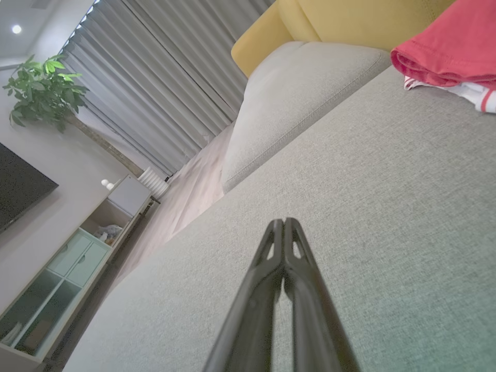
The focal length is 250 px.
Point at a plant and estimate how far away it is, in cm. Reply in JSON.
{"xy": [43, 88], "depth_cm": 243.2}
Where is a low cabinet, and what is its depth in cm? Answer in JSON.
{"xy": [53, 289], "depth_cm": 179.2}
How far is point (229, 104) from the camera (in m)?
3.528
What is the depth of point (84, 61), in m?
3.143
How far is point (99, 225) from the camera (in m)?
2.616
